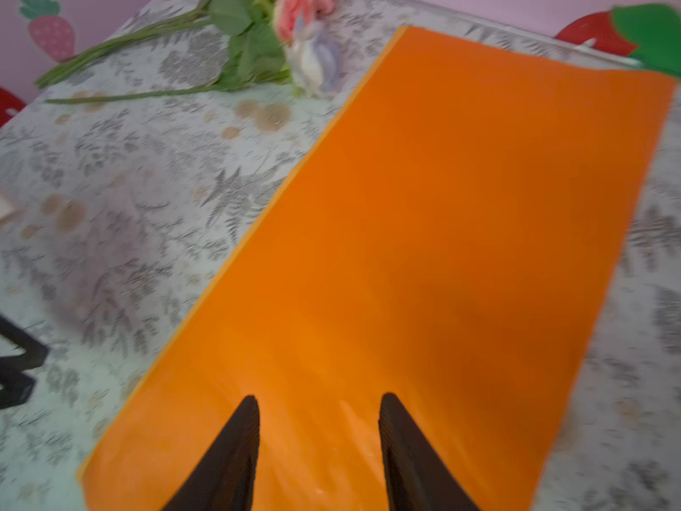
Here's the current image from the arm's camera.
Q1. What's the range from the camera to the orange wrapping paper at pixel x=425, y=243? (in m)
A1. Looks like 0.263 metres.

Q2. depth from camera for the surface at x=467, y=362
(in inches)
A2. Roughly 9.0 inches from the viewpoint.

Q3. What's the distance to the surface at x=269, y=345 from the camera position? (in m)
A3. Roughly 0.242 metres.

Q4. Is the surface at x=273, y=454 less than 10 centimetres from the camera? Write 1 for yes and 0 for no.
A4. 0

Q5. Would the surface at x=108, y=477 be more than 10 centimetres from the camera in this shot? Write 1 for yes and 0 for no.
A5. 1

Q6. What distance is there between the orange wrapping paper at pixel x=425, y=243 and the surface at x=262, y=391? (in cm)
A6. They're about 18.2 centimetres apart.

